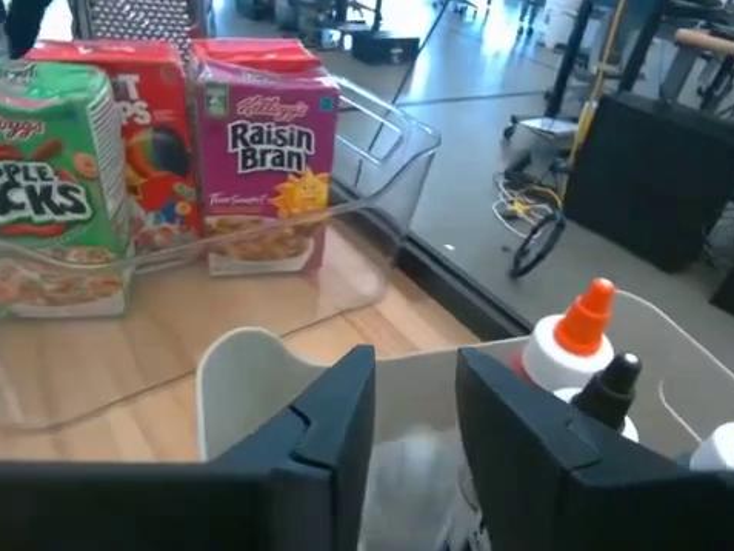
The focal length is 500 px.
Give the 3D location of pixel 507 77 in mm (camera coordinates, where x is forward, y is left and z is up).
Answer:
(3951, -1117, 1574)

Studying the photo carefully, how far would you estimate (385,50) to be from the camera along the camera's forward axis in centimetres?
375.8

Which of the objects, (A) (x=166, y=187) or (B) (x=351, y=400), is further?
(A) (x=166, y=187)

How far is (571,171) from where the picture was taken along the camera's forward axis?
2205 millimetres

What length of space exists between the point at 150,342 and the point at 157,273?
52 mm

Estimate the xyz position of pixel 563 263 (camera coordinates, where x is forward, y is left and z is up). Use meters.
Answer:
(2.013, -0.802, 0.047)

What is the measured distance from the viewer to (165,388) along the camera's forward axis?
0.25 m

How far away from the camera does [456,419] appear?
0.819 ft

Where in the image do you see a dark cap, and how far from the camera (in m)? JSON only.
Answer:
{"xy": [613, 380], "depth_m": 0.145}

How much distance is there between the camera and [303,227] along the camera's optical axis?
11.88 inches

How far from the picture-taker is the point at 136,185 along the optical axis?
11.21 inches

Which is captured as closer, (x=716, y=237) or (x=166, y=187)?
(x=166, y=187)

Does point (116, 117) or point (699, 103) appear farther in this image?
point (699, 103)

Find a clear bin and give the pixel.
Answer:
(385, 173)

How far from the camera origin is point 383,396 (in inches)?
8.81

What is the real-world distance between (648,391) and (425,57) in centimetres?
427.0

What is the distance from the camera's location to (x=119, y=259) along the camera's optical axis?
0.26 metres

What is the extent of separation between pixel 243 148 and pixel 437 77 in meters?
3.82

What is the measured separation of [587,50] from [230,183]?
11.437 feet
